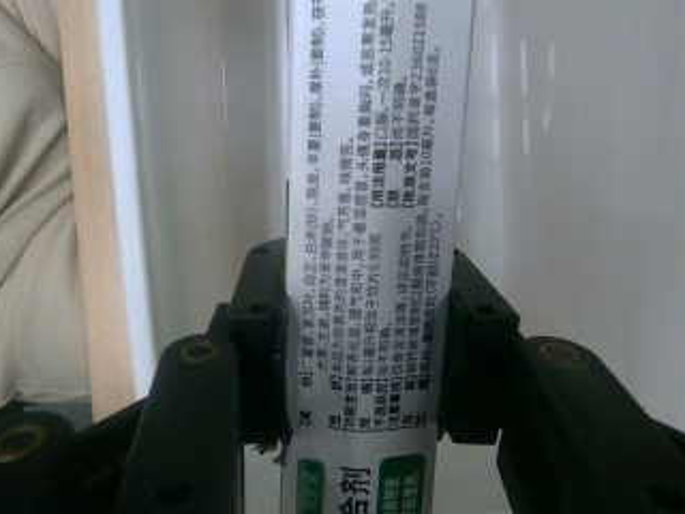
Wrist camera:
Q: distance between the white-and-green printed box at column 377, row 161 and the point at column 305, row 412?
[1] 0.015 m
[2] 0.047 m
[3] 0.026 m
[4] 0.085 m
[2] 0.047 m
Checking: how far is the white-and-green printed box at column 377, row 161 from my camera right now?
[1] 0.137 m
[2] 0.078 m
[2] 0.078 m
distance from camera to the point at column 195, row 165?
[1] 0.120 m
[2] 0.219 m
[2] 0.219 m
The point at column 600, row 20 is further than the point at column 416, row 230 by how much?
[1] 0.082 m
[2] 0.173 m
[3] 0.119 m
[4] 0.057 m
[2] 0.173 m
how much farther is the point at column 1, row 384 compared to the point at column 305, row 412
[1] 0.414 m
[2] 0.220 m
[2] 0.220 m
Need depth of the point at column 527, row 135 from the camera.
[1] 0.176 m
[2] 0.263 m
[3] 0.117 m
[2] 0.263 m
I need to know if the point at column 347, row 50 is closer than 0.034 m to the camera.
[1] Yes
[2] No
[2] No
